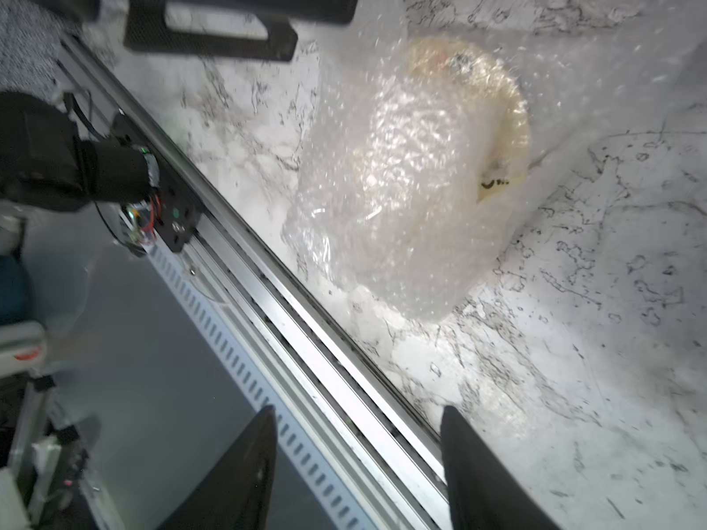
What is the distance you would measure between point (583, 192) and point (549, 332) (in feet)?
0.274

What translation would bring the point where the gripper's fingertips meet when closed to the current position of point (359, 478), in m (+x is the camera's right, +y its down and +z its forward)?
(0.003, 0.123, 0.163)

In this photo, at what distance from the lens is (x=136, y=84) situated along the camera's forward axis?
1.255 ft

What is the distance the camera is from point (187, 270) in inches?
13.95

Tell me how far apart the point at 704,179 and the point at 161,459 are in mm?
580

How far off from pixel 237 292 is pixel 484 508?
0.299m

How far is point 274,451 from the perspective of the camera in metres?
0.097

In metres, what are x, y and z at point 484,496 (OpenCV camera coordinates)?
(0.028, 0.046, 0.065)

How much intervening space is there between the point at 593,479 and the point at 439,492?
0.102 meters

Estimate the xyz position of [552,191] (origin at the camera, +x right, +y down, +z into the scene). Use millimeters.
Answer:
(126, -43, 184)

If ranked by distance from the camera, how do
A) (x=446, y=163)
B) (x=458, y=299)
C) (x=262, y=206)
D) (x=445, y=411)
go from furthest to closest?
(x=262, y=206) > (x=458, y=299) > (x=446, y=163) > (x=445, y=411)

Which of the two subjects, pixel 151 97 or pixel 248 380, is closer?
pixel 248 380

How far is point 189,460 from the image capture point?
0.374 meters

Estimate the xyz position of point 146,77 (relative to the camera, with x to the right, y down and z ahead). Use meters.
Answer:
(-0.260, -0.220, 0.372)

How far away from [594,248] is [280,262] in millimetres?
245

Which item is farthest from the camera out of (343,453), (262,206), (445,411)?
(262,206)

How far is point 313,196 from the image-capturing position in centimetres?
20.1

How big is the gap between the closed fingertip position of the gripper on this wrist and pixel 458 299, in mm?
122

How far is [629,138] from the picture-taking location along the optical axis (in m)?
0.165

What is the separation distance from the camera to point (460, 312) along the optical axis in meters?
0.214

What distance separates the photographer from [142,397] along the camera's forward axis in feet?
1.371

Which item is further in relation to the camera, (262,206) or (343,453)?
(262,206)

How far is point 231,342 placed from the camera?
0.326m

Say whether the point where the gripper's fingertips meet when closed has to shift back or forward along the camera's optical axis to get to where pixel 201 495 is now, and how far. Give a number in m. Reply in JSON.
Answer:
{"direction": "back", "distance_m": 0.033}

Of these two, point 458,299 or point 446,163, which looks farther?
point 458,299

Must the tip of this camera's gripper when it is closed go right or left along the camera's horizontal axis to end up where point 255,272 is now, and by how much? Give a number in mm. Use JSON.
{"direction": "left", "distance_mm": 103}

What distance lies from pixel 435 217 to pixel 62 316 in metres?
0.657
